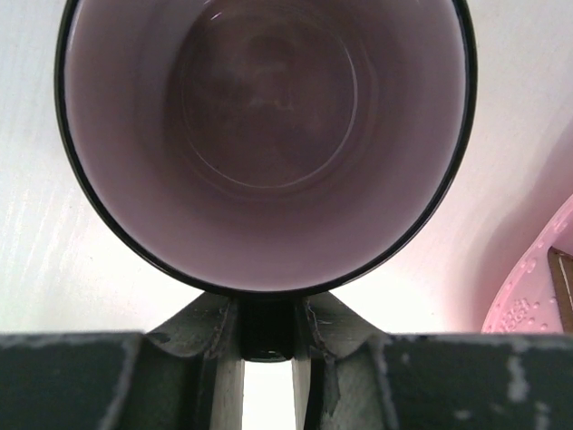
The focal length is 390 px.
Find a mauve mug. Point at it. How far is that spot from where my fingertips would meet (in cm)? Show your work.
Where the fingertips would meet: at (268, 264), depth ≈ 14.9 cm
Mauve mug: at (267, 115), depth ≈ 14.1 cm
Ahead = object depth − fingertip depth = 14.1 − 14.9 = -0.8 cm
Right of the fingertips ≈ -0.1 cm
Down from the fingertips ≈ -5.5 cm
Distance = √(ahead² + right² + down²) = √((-0.8)² + (-0.1)² + (-5.5)²) = 5.6 cm
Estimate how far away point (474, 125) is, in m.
0.185
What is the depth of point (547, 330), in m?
0.212
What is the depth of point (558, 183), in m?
0.197
